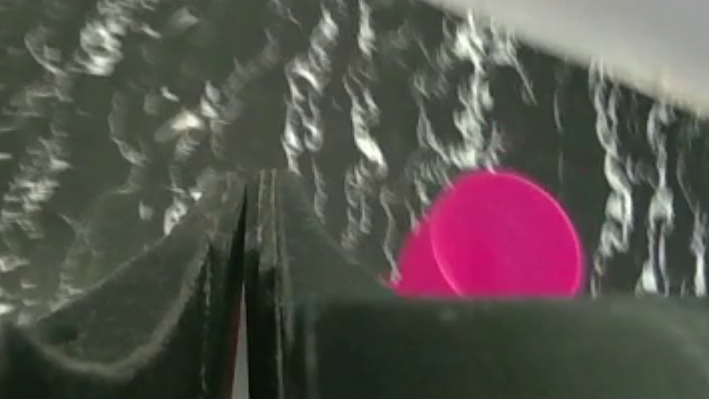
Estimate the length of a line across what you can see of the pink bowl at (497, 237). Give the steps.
Actual span ≈ 8.9 cm
Edges: (413, 233), (577, 233)
Span in the image = 577 - 413 = 164 px
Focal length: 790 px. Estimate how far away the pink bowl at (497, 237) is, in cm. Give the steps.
Depth = focal length * actual span / span in the image = 790 * 8.9 / 164 = 42.9 cm
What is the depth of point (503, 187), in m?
0.43
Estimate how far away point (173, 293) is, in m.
0.09
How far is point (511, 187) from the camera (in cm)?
42.6
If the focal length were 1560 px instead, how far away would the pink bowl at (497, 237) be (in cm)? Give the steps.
Depth = focal length * actual span / span in the image = 1560 * 8.9 / 164 = 84.7 cm
